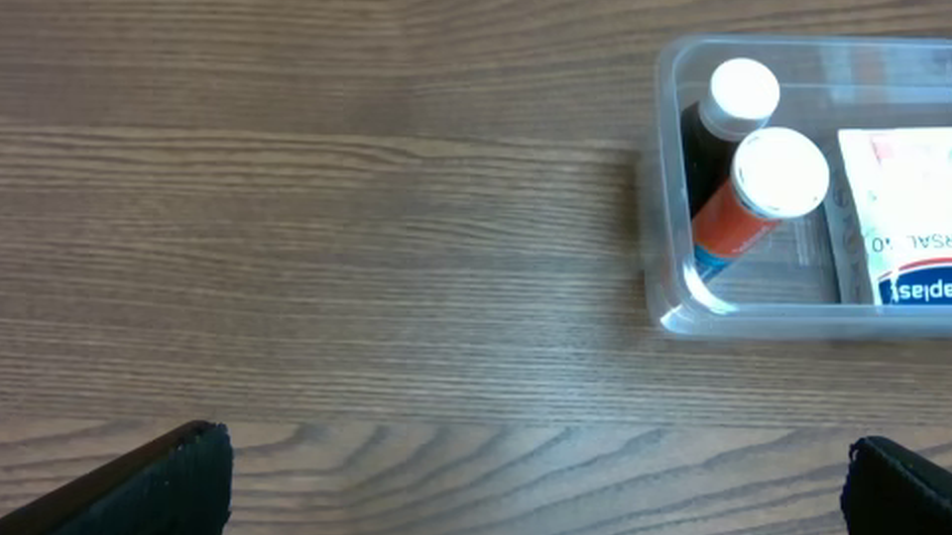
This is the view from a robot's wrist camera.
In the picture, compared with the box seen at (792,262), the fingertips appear lower.
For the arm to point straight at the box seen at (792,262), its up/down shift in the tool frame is 10.4 cm down.
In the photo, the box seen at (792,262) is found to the right of the gripper.
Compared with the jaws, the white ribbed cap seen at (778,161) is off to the right.
